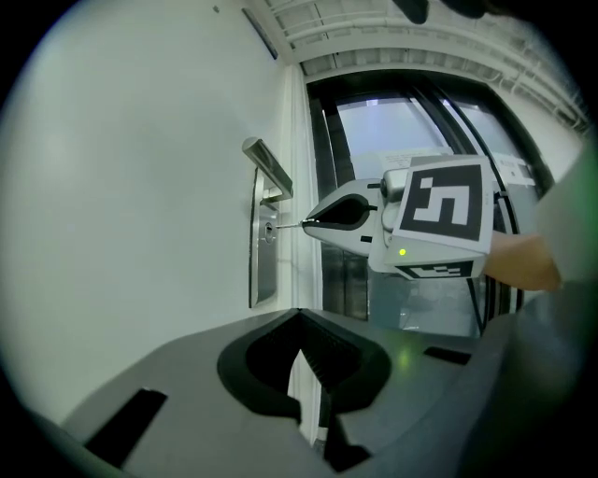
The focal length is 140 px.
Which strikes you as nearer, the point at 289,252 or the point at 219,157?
the point at 219,157

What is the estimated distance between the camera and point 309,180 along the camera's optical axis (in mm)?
395

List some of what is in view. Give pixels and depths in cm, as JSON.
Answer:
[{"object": "keyhole", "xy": [270, 228], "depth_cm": 25.5}]

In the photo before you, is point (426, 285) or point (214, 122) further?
point (426, 285)

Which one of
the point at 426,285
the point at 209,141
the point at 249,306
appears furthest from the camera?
the point at 426,285

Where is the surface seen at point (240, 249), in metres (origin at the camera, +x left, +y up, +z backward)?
(0.085, -0.016, -0.196)

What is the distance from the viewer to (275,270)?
0.840ft

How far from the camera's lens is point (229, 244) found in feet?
0.58

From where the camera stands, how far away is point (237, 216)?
19.5cm

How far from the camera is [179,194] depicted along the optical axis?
0.374 ft

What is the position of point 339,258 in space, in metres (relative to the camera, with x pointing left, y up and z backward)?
(-0.158, -0.076, -0.538)

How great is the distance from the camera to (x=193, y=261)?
0.413 ft

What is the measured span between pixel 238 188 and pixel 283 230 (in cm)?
12.6

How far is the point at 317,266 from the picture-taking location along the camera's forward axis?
378 mm

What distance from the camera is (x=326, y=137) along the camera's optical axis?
714 millimetres

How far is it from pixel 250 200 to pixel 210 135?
0.378 feet

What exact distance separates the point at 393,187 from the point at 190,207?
7.69 inches

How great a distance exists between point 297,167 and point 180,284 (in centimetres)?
35.6
